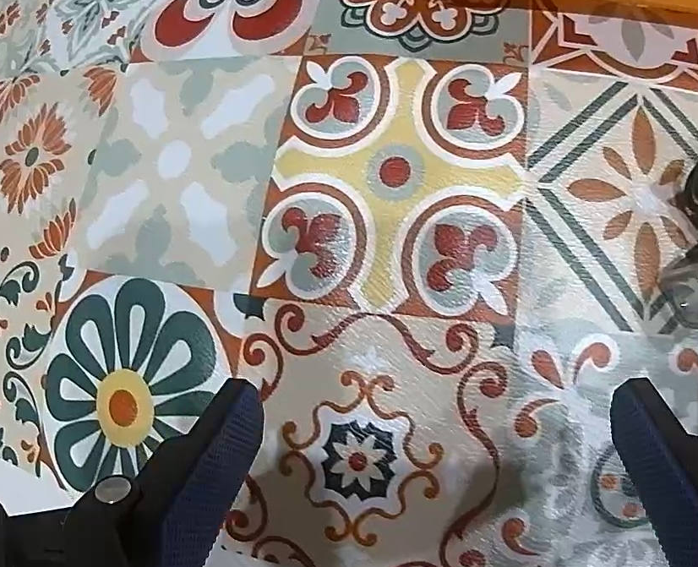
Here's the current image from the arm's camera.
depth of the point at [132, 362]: 18.8 cm.
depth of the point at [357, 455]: 16.5 cm.
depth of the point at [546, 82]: 17.9 cm.
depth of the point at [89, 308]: 19.7 cm.
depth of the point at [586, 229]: 16.5 cm.
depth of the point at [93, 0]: 24.1 cm.
